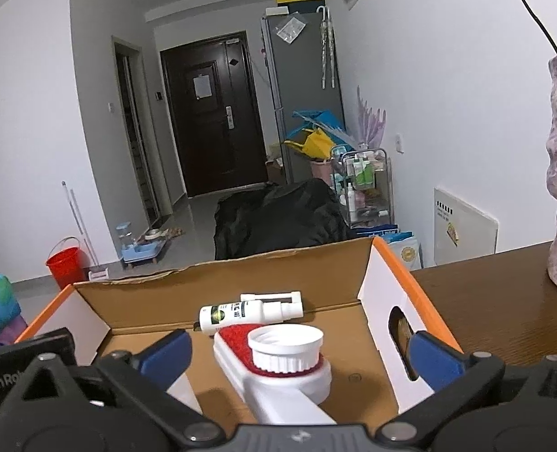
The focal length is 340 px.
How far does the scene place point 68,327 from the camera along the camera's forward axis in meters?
0.284

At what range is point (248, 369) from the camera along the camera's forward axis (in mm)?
178

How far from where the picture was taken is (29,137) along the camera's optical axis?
6.918 feet

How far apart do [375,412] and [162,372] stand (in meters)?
0.162

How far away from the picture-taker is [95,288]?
0.321m

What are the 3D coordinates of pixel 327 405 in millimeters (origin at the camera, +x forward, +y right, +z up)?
(211, 34, -126)

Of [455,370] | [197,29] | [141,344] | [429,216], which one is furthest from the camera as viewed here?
[197,29]

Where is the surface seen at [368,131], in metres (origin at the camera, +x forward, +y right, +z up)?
(2.034, 0.560, 0.613)

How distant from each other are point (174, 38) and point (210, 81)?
2.715ft

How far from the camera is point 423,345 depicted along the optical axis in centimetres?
11.4

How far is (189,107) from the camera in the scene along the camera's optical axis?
13.829ft

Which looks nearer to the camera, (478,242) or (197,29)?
(478,242)

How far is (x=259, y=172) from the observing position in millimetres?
4563

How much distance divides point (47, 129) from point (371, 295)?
277.8cm

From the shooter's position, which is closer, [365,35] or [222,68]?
[365,35]

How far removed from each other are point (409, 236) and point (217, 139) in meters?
3.420

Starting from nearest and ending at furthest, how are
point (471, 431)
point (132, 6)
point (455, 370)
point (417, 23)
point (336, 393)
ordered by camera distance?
point (471, 431) → point (455, 370) → point (336, 393) → point (417, 23) → point (132, 6)

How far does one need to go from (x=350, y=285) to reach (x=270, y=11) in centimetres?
276.6

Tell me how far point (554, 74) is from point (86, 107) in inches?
110.13

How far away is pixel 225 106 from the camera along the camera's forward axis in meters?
4.245

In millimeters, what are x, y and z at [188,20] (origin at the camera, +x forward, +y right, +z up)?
(3770, -1237, 2764)

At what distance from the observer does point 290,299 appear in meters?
0.312

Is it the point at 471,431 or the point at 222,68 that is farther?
the point at 222,68
